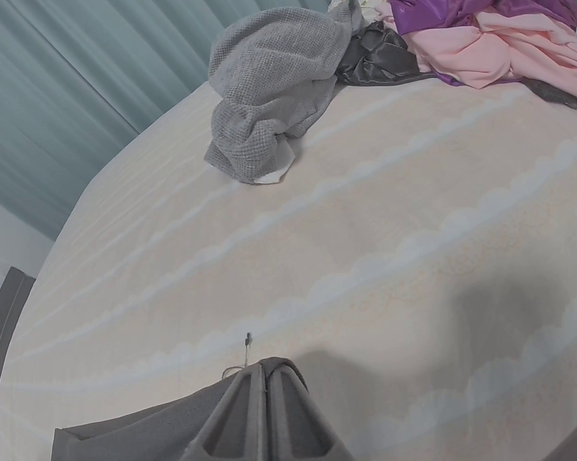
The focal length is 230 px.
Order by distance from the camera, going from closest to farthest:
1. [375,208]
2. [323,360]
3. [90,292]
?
[323,360], [375,208], [90,292]

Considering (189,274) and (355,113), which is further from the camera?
(355,113)

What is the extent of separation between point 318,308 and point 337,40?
11.43 inches

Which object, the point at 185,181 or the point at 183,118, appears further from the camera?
the point at 183,118

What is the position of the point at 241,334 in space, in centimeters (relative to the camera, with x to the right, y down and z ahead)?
(-2.8, 6.5, 13.4)

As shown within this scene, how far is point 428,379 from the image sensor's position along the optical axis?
0.083 meters

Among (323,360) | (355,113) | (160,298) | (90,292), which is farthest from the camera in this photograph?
(90,292)

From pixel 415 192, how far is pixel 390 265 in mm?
54

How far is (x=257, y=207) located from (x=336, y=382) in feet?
0.478

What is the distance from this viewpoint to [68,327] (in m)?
0.243

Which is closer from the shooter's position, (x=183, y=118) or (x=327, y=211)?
(x=327, y=211)

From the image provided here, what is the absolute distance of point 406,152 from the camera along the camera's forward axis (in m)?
0.165

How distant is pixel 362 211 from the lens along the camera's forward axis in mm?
151

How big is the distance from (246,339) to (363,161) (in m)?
0.154

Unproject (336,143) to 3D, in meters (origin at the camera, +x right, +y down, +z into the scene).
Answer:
(0.045, -0.079, 0.206)

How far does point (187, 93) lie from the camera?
3.776 feet

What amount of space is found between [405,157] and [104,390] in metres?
0.330

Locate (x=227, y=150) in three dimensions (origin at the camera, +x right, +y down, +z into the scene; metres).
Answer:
(-0.053, -0.071, 0.195)

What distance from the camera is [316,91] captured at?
24.7 cm

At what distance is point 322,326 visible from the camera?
11.8 centimetres

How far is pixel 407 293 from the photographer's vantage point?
0.110 m

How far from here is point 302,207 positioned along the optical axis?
17.6cm

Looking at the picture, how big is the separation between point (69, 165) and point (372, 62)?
1.973 m
